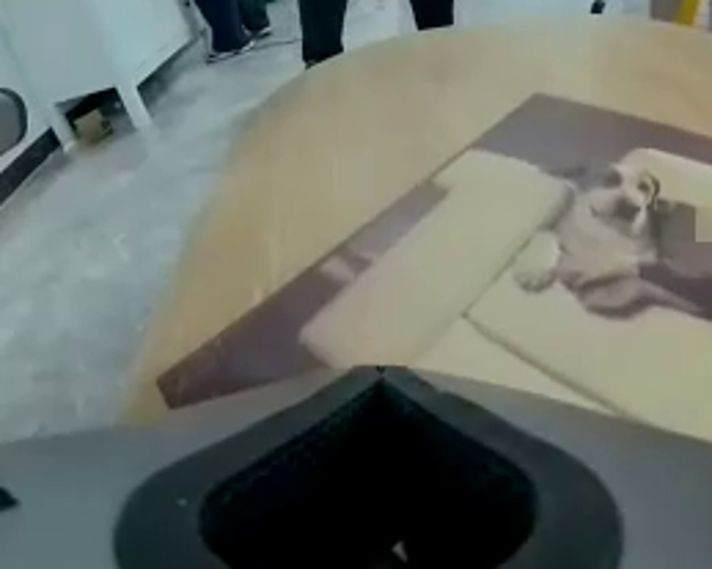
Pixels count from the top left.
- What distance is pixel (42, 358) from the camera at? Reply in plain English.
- The z-distance from the camera to pixel (42, 358) is 82.4 cm.
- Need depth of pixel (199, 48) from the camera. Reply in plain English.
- In this image, the depth of pixel (199, 48) is roughly 208.7 cm.
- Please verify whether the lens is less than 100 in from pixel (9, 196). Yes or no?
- Yes
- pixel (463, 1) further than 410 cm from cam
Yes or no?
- No
